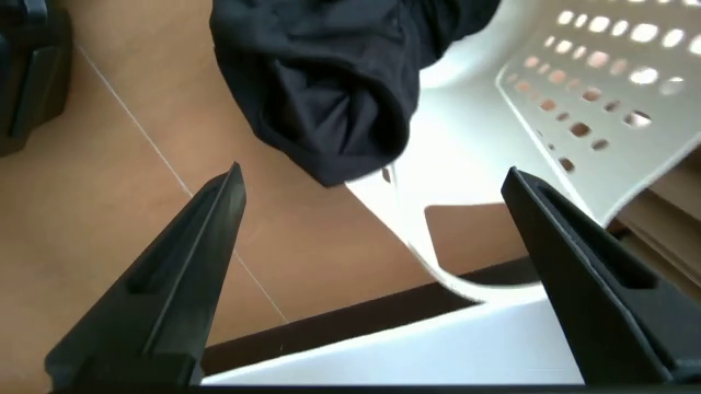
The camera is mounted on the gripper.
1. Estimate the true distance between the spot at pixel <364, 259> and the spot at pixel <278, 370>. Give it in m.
0.291 m
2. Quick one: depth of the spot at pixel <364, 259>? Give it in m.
0.751 m
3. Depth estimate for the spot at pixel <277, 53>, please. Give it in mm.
243 mm
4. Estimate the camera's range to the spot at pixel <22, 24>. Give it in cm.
33.7 cm
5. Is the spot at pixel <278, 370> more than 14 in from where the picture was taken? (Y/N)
Y
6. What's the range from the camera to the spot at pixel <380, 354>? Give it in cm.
67.0 cm
